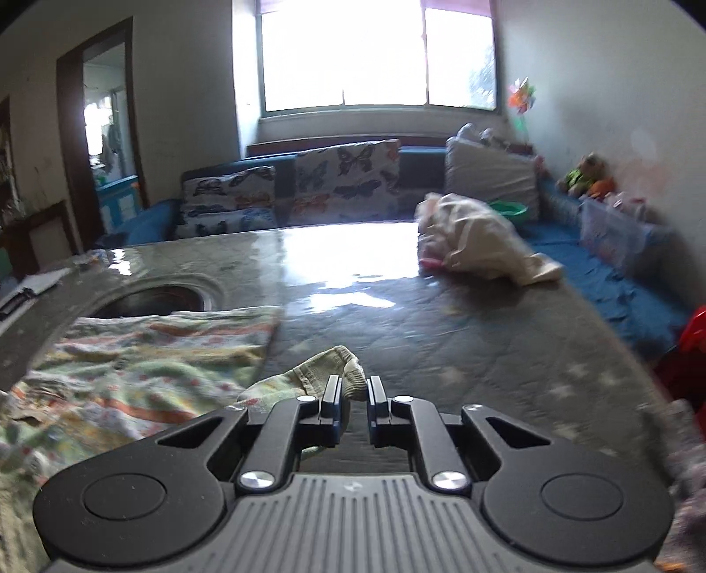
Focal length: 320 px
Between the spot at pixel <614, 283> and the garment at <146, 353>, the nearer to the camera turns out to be the garment at <146, 353>.
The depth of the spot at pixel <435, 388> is 24.7 cm.
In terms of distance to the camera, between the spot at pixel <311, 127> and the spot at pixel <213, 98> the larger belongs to the spot at pixel <311, 127>.
